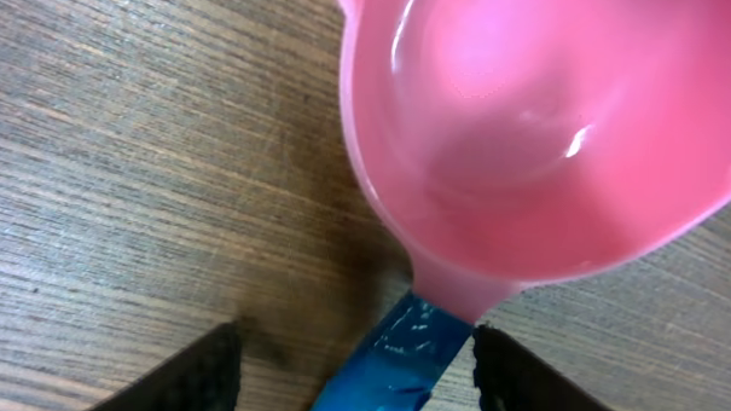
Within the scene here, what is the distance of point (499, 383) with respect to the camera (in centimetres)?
7.5

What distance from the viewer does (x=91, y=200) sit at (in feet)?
0.275

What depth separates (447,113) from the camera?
0.082 meters

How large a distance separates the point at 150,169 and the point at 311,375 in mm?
67

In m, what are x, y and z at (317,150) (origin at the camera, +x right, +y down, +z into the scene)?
(-0.011, -0.012, 0.089)

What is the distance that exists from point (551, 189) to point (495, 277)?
0.028m

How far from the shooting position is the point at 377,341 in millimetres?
76

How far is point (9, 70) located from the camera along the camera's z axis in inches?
2.92

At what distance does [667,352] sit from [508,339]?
90 mm

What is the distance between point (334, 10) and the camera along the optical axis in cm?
8.1

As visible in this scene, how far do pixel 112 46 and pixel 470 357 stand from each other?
0.388 ft

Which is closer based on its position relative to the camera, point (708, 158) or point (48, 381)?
point (708, 158)

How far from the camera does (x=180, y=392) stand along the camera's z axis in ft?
0.200

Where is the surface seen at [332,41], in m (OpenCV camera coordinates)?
(-0.007, -0.035, 0.083)

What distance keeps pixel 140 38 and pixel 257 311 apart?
0.066 metres

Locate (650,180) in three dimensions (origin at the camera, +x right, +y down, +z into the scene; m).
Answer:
(0.056, -0.005, 0.076)

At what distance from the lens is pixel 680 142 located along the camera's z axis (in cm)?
7.4

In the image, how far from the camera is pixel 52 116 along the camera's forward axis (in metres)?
0.078

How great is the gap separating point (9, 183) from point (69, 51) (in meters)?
0.030
